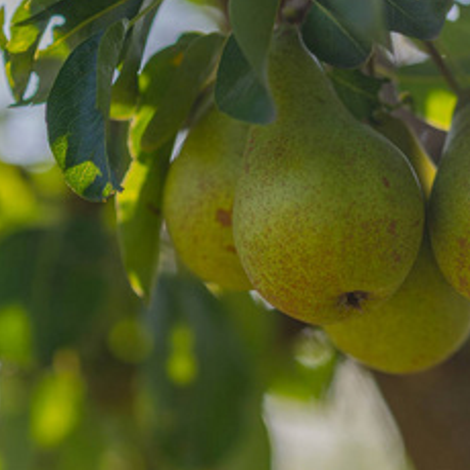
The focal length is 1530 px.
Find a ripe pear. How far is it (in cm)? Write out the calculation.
Location: (321, 199)
Opposite edges: (287, 29), (346, 317)
Apparent size = sqrt((346 - 287)^2 + (317 - 29)^2) = 294 px
Physical size: about 9.7 cm
Distance from the camera = focal length * physical size / apparent size = 1530 * 9.7 / 294 = 50.5 cm
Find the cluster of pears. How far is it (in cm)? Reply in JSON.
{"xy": [377, 215], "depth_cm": 49.9}
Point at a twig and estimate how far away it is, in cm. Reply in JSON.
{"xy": [454, 82], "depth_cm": 60.5}
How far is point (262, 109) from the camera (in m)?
0.462
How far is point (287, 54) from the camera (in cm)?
56.8
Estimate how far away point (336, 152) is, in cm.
51.3
